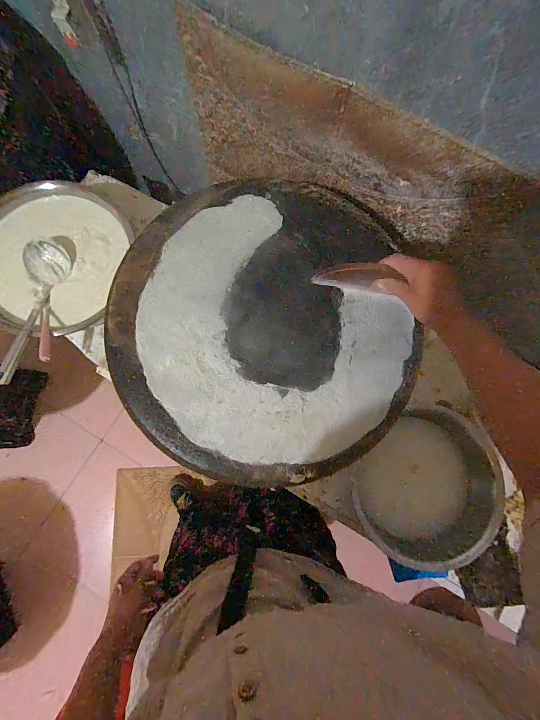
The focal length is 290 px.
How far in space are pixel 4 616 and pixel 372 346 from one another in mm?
1508

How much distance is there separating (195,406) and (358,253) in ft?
1.29

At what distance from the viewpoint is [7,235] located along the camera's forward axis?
67.7 cm

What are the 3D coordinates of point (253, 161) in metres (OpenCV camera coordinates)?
(-0.039, -0.474, 0.691)

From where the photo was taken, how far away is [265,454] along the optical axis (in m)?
0.47

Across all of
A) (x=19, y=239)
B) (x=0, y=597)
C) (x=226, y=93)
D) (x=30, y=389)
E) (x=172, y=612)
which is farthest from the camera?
(x=30, y=389)

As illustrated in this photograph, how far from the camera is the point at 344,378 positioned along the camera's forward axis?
1.602 feet

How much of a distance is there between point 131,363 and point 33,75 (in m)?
0.74

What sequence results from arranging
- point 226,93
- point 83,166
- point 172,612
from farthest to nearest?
point 83,166
point 226,93
point 172,612

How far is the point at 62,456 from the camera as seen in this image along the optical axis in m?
1.31

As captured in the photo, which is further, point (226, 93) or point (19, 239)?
point (19, 239)

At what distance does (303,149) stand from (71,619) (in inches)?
72.30

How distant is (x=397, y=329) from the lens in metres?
0.52

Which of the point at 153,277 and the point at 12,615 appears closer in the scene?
the point at 153,277

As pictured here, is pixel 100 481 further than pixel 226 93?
Yes

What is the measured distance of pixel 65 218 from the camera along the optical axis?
71.6 centimetres

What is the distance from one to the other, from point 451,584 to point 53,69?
154.5cm

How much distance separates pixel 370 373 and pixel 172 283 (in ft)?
1.23

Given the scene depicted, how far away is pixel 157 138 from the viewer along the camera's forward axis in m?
0.83

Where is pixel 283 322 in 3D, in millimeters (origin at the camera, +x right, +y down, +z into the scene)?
(22, -63, 493)

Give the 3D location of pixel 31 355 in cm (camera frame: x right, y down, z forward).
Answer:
(-101.4, -1.7, 122.8)

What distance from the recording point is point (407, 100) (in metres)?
0.43

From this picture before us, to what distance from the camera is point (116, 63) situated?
67.0 centimetres
